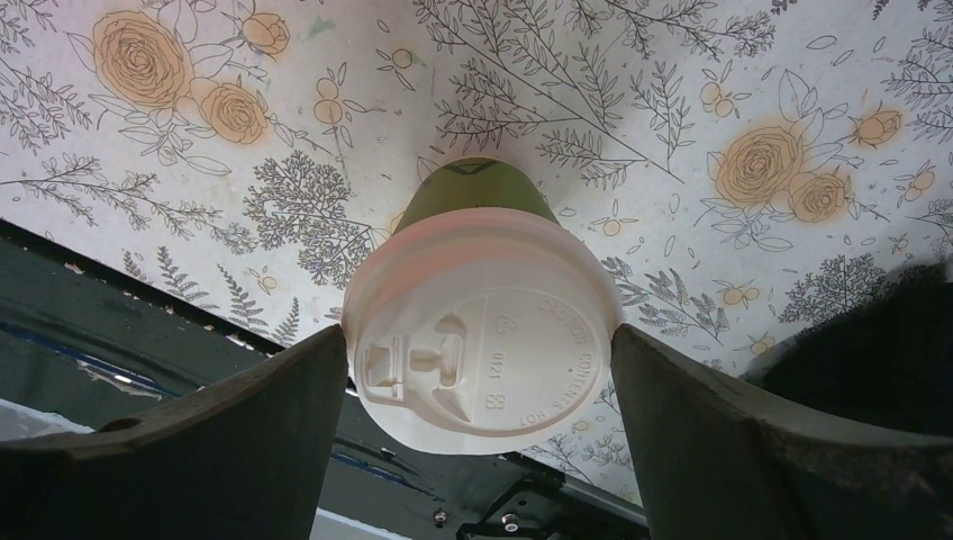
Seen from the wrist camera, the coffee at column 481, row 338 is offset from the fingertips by 1 mm to the right.
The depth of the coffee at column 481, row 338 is 137 mm.
